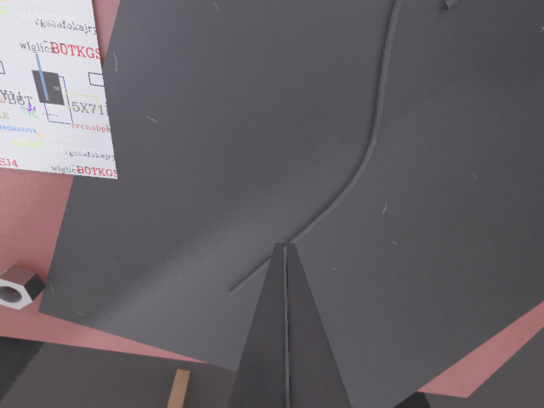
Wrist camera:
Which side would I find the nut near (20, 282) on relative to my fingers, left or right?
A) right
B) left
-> B) left
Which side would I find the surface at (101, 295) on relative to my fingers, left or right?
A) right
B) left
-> B) left
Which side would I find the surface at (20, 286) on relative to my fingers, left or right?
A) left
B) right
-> A) left
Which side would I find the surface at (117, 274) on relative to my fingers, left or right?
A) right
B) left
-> B) left
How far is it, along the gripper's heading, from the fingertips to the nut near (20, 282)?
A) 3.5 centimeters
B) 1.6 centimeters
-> A) 3.5 centimeters
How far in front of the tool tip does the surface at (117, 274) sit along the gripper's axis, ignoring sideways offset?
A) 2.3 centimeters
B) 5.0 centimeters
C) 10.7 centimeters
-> B) 5.0 centimeters
